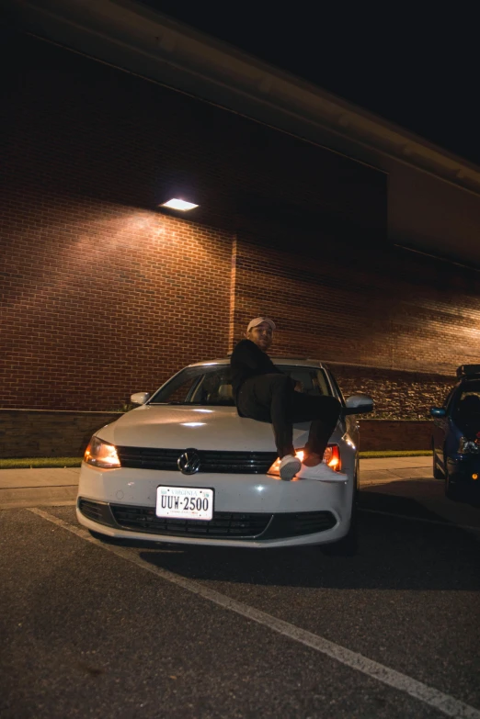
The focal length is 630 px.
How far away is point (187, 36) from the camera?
38.0 ft

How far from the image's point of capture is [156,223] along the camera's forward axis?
38.4 feet

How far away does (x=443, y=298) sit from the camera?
17188 mm

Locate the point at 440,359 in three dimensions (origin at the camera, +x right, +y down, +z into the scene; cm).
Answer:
(538, 0, 1688)

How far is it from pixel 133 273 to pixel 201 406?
6.71 meters

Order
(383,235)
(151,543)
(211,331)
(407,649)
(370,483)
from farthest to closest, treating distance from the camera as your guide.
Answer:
(383,235)
(211,331)
(370,483)
(151,543)
(407,649)

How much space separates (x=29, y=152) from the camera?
34.0 feet

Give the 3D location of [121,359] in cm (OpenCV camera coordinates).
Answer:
(-212, 0, 1126)

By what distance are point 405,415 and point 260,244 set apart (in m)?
5.90

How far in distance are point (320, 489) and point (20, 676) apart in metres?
2.10

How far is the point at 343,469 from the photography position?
4344mm

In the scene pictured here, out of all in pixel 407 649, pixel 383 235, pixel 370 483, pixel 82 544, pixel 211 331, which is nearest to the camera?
pixel 407 649

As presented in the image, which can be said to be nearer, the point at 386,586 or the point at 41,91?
the point at 386,586

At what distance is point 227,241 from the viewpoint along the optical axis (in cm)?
1270

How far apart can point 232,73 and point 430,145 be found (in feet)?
21.3

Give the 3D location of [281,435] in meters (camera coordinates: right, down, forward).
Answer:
(0.28, 0.50, 4.13)

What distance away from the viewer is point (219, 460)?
4129 mm

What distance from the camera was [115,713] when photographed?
7.91 ft

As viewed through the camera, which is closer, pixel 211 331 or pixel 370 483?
pixel 370 483

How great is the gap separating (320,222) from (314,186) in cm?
85

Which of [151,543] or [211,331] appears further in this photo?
[211,331]

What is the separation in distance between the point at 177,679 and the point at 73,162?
9.78 meters

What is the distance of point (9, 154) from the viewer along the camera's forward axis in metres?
10.2
